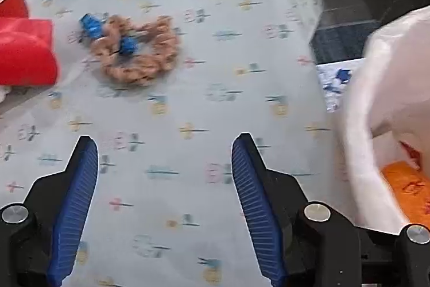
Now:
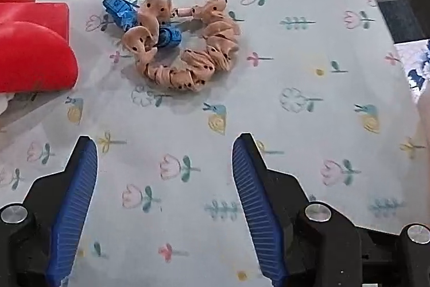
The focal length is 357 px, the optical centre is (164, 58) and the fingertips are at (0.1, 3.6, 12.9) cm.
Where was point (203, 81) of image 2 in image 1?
[149, 77]
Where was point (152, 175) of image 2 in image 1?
[109, 147]
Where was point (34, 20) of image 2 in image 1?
[27, 32]
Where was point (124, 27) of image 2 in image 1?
[94, 38]
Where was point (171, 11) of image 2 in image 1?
[129, 27]
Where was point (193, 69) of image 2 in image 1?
[141, 69]
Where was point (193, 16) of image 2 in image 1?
[146, 31]
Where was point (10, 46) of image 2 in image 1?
[8, 50]
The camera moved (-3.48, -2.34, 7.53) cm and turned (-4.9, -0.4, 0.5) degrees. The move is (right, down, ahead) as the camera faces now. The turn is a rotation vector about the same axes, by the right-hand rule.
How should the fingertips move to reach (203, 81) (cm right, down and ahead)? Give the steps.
In image 1: (149, 77)
Lens distortion: small
With the camera's turn undone = (149, 77) rotated by (4.9, 0.4, -0.5) degrees = (152, 47)
Disparity in x = 152 − 203 = -51 px
Pixels from centre = 152 − 164 = -12 px
Depth = (focal length × move right − pixels from centre × move ahead) ÷ disparity = (357 × (-3.48) − (-12) × 7.53) ÷ (-51) = (-1242.36 − (-90.36)) ÷ (-51) = -1152 ÷ (-51) = 22.6 cm
Right of the camera = (x − centre x) × depth ÷ focal length = (203 − 164) × 22.6 ÷ 357 = 2.5 cm
Down from the camera = (y − centre y) × depth ÷ focal length = (81 − 58) × 22.6 ÷ 357 = 1.5 cm
Offset = (right, down, depth) − fingertips = (2.5, 1.5, 22.6) − (0.1, 3.6, 12.9) = (2.4, -2.1, 9.7) cm
Between the fingers? no
